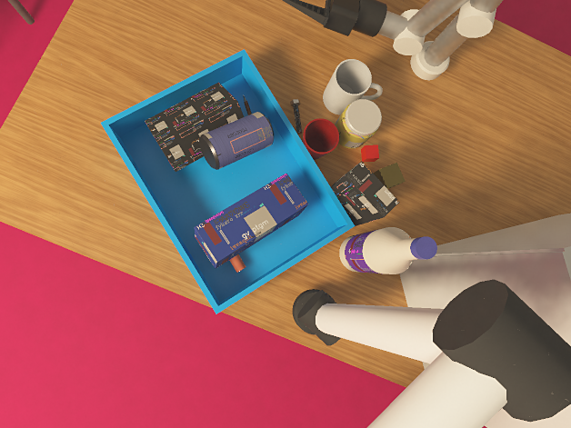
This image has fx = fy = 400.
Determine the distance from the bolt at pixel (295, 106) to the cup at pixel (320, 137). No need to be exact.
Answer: 83 millimetres
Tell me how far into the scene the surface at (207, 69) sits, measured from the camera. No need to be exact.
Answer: 750 millimetres
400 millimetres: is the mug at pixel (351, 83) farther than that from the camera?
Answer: Yep
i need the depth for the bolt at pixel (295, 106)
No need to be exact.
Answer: 828 millimetres
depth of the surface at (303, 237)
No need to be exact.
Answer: 807 millimetres
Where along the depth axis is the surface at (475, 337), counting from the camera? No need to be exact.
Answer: 252 millimetres
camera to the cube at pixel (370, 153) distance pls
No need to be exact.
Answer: 821 millimetres
